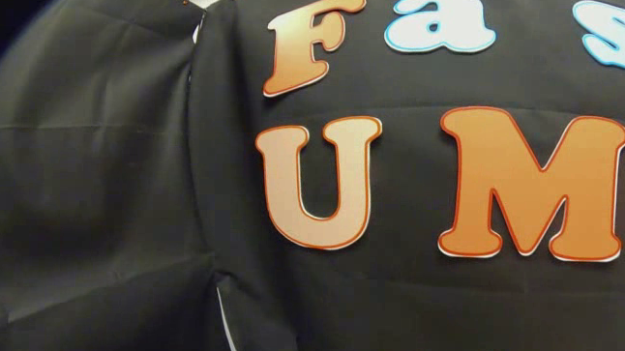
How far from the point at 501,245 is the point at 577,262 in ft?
0.52

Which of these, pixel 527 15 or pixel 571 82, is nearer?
pixel 571 82

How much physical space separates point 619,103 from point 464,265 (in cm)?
49.4

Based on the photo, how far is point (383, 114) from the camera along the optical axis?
598 millimetres

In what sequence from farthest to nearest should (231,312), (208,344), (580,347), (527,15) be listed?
(231,312) > (208,344) > (527,15) > (580,347)

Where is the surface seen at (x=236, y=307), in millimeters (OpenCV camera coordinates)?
(-245, 418, 818)

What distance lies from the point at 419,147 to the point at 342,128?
16.8cm

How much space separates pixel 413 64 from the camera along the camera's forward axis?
0.58m

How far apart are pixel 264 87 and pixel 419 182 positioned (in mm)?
472

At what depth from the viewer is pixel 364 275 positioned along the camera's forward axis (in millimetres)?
606

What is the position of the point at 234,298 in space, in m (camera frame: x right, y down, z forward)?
(-0.246, 0.383, 0.820)

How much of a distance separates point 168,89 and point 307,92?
44.8cm

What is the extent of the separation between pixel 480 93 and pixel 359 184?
12.34 inches

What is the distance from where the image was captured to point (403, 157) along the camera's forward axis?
1.874 ft

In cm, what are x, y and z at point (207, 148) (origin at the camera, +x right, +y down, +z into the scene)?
(-30.1, -9.6, 84.9)

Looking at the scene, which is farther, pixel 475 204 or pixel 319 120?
pixel 319 120

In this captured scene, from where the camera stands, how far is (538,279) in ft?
1.38

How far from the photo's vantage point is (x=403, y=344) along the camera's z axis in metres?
0.55

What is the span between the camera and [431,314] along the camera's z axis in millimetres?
521

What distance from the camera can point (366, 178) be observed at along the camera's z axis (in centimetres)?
60.7

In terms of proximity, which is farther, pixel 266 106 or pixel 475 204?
pixel 266 106

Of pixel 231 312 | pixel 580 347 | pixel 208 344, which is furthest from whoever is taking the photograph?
pixel 231 312

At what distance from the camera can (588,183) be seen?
1.264 ft
